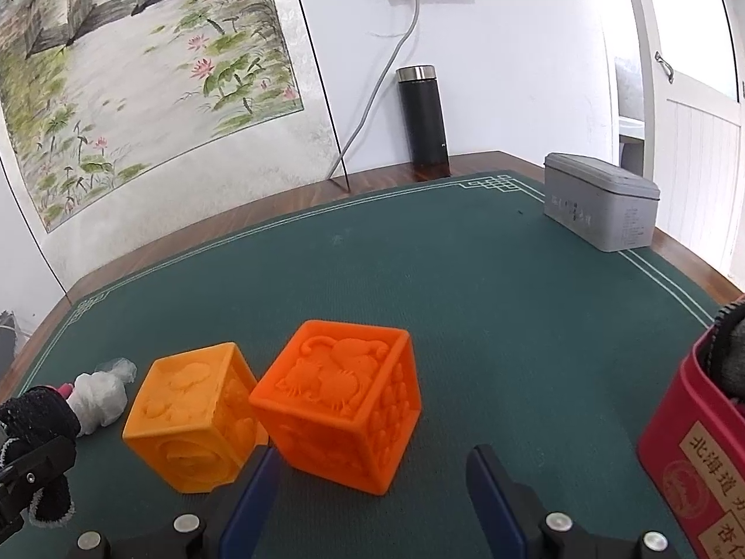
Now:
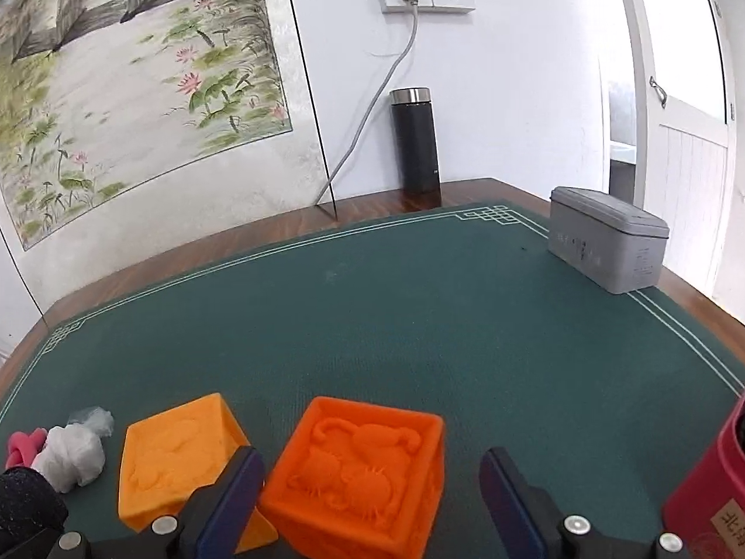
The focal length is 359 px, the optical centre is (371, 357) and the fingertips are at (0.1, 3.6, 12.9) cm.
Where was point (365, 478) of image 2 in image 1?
[338, 378]
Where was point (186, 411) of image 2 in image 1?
[201, 356]
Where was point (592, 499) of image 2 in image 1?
[568, 433]
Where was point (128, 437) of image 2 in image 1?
[151, 370]
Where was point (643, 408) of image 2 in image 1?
[623, 352]
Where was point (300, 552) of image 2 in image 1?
[289, 461]
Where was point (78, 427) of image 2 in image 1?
[103, 374]
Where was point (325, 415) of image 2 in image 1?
[312, 334]
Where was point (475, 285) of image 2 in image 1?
[470, 244]
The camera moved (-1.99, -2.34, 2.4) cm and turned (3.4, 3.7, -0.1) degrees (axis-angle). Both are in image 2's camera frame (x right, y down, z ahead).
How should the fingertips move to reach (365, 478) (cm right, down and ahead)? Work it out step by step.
In image 1: (338, 378)
Lens distortion: small
With the camera's turn undone = (338, 378) rotated by (-3.4, -3.7, 0.1) degrees = (314, 400)
Disparity in y = 400 - 478 = -78 px
Pixels from centre = 400 - 357 = 43 px
Depth = (focal length · move down - pixels from centre · move ahead) / disparity = (359 · (-2.34) - 43 · 2.4) / (-78) = (-840.06 - 103.2) / (-78) = -943.26 / (-78) = 12.1 cm
Right of the camera = (x - centre x) · depth / focal length = (365 - 371) · 12.1 / 359 = -0.2 cm
Down from the camera = (y - centre y) · depth / focal length = (478 - 357) · 12.1 / 359 = 4.1 cm
From the fingertips = (right, down, depth) - fingertips = (-0.2, 4.1, 12.1) - (0.1, 3.6, 12.9) = (-0.3, 0.5, -0.8) cm
Between the fingers? yes
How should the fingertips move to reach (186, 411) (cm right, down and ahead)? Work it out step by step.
In image 1: (201, 356)
Lens distortion: too large to triangulate
Depth by eye ≈ 14.7 cm
Right of the camera ≈ -8.4 cm
Down from the camera ≈ 2.5 cm
From the fingertips = (right, down, depth) - fingertips = (-8.4, 2.5, 14.7) - (0.1, 3.6, 12.9) = (-8.5, -1.1, 1.8) cm
Between the fingers? no
